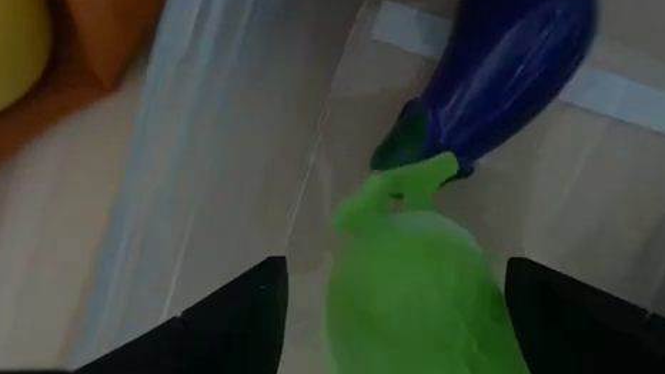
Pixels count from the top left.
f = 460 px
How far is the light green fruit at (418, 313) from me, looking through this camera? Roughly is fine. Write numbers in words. One hundred six millimetres
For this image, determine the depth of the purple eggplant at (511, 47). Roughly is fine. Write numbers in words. One hundred ten millimetres
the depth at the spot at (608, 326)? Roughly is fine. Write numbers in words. Sixty-seven millimetres
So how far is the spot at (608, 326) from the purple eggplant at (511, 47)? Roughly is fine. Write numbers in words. Sixty-nine millimetres
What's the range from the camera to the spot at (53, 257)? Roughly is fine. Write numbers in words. One hundred fifty-four millimetres
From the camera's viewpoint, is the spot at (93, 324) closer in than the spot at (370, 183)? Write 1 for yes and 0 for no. 0
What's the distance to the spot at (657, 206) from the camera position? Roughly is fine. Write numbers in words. One hundred forty-three millimetres
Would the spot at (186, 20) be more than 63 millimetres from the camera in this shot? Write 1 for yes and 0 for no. 1
